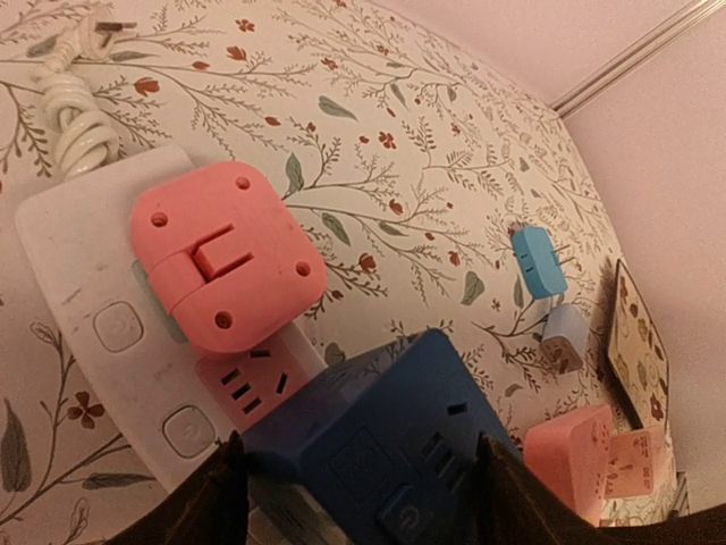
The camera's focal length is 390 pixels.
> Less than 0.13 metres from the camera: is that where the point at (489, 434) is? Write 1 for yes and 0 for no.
1
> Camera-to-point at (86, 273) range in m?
0.108 metres.
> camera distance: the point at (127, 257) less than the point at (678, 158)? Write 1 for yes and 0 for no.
1
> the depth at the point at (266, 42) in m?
0.249 metres.
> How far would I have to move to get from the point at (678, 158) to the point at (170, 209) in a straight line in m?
0.741 metres.
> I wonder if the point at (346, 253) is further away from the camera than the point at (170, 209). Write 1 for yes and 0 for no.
1
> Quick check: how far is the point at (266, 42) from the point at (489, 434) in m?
0.283 metres.
